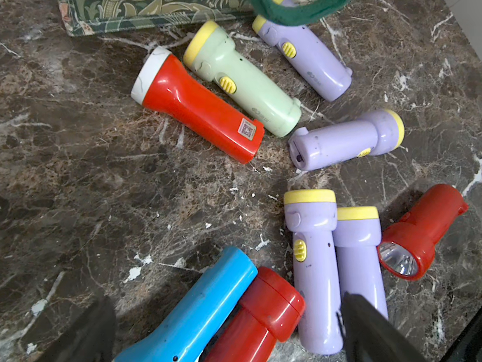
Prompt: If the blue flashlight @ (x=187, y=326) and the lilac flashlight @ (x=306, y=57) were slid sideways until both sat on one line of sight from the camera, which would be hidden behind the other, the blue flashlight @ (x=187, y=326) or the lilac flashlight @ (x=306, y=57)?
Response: The lilac flashlight

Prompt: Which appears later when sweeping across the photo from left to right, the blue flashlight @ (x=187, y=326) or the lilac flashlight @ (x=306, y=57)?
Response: The lilac flashlight

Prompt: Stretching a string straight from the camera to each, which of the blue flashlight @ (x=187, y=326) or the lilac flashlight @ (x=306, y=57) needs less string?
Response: The blue flashlight

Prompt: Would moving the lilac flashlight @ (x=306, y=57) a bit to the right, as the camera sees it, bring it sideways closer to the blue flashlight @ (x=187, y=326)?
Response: No

